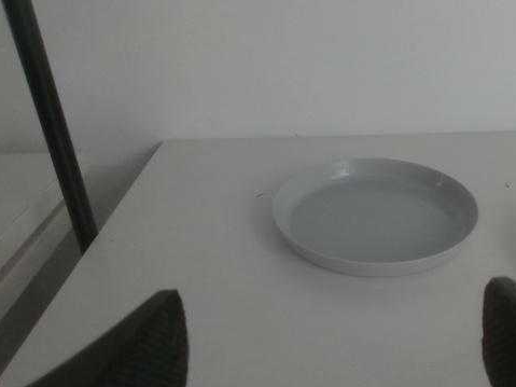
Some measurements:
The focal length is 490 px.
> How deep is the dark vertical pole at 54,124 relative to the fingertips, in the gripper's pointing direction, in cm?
30
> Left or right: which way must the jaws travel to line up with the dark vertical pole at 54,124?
left
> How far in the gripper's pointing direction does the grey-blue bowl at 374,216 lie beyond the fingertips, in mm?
330
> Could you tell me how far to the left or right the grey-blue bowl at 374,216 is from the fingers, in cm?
right by 5
